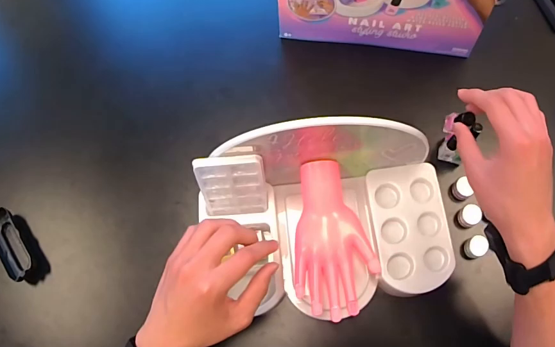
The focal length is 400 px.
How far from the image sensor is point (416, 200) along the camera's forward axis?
450 mm

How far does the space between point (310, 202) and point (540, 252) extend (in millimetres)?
245

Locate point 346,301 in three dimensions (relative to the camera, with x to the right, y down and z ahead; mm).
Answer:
(69, 136, 394)

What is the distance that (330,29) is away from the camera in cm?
55.8

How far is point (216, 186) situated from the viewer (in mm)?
433

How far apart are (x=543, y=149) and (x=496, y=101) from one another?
0.194 feet

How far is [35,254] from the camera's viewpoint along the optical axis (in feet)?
1.575

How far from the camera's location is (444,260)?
423 mm

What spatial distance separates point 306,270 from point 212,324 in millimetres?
125

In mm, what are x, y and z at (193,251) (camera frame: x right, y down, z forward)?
(-71, 68, 328)

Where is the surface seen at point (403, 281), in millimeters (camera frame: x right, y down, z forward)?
(138, 126, 419)

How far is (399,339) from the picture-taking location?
1.475ft

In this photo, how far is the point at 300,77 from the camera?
58.9 centimetres

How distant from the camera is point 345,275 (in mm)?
404

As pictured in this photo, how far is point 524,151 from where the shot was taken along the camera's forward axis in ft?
0.881
